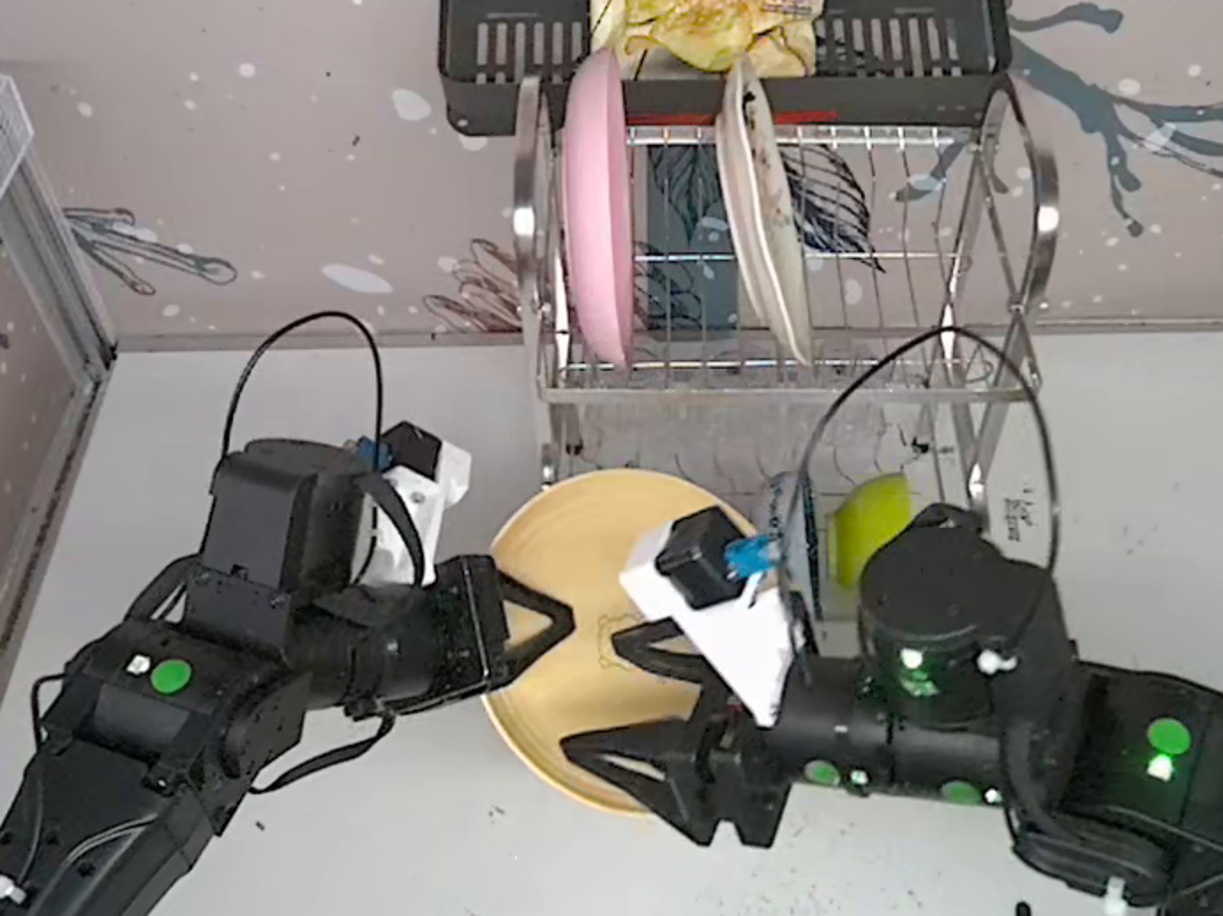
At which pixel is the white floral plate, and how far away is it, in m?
(766, 196), 0.885 m
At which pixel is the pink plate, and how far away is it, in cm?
(595, 159), 71.2 cm
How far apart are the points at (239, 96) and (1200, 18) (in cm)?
79.6
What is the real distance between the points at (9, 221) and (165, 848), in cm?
83.1
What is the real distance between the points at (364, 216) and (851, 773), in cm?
80.5
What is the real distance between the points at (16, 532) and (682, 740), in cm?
84.5
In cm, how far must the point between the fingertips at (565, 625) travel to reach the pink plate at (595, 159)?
26.2
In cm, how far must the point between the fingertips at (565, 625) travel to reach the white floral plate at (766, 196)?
34.1
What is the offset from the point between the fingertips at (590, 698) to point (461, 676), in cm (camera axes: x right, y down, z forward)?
-6.4, -0.8, 1.3
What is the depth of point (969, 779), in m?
0.516
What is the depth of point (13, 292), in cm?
116.9
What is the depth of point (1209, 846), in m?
0.456
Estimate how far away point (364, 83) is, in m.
1.082
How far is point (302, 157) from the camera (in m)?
1.134
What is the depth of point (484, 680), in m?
0.622
